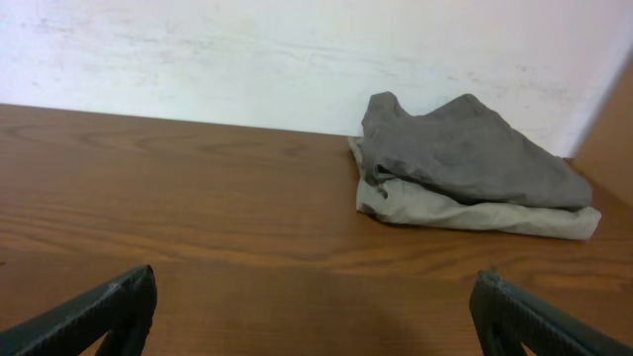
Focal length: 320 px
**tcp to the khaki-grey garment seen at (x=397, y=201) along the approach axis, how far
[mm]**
246 mm ahead.

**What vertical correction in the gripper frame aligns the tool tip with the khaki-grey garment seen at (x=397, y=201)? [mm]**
The gripper should go 104 mm down.

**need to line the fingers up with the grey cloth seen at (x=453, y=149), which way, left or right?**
I'm going with right.

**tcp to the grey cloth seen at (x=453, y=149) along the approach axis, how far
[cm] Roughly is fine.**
Still 35 cm.

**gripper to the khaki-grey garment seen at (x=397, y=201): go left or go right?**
I'd say right.

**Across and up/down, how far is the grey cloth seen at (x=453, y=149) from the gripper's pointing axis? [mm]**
Shift 192 mm right and 80 mm down.

